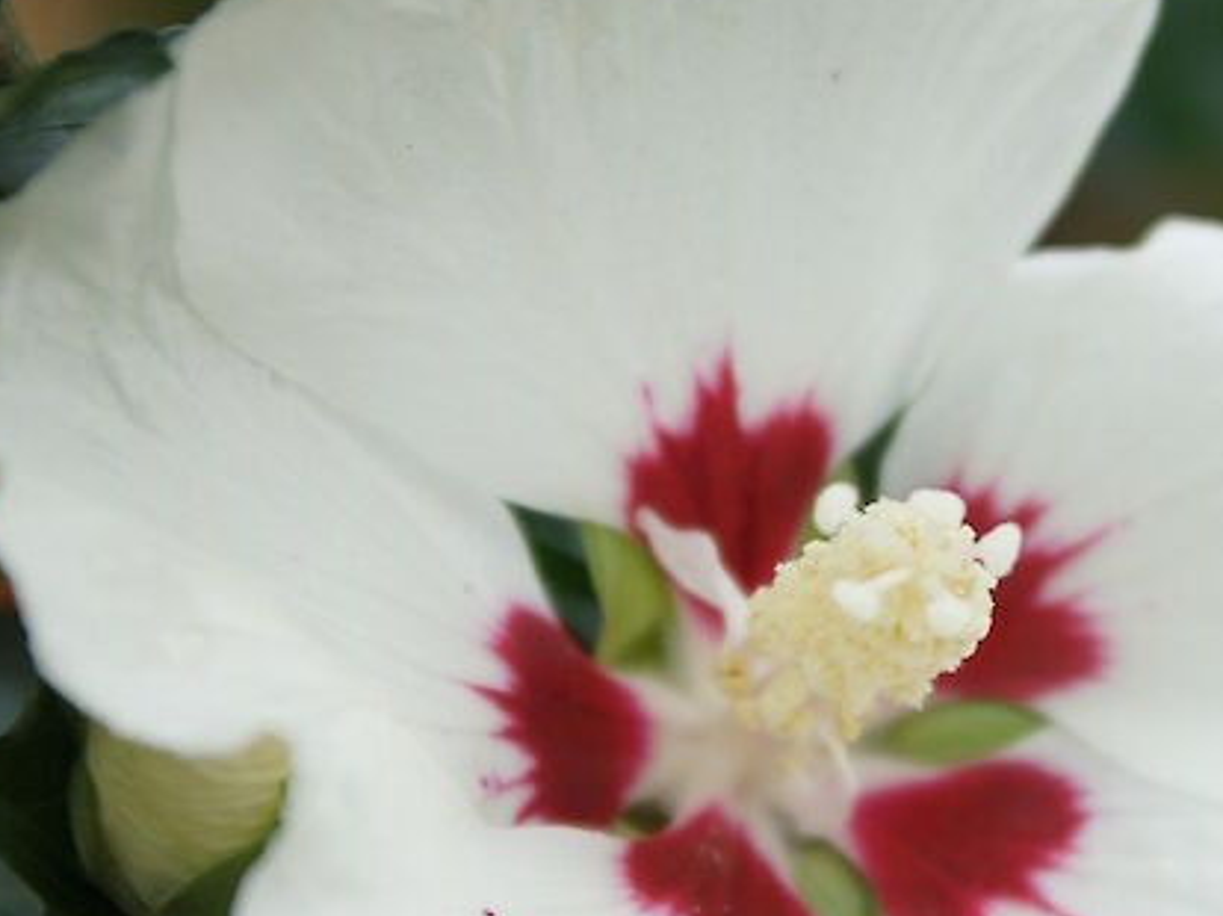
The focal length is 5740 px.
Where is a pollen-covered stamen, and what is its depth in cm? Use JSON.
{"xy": [864, 616], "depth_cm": 27.8}
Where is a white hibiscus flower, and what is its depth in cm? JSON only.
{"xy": [999, 491], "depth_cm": 28.8}
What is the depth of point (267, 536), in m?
0.260
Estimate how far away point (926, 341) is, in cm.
28.5
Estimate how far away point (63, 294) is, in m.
0.253
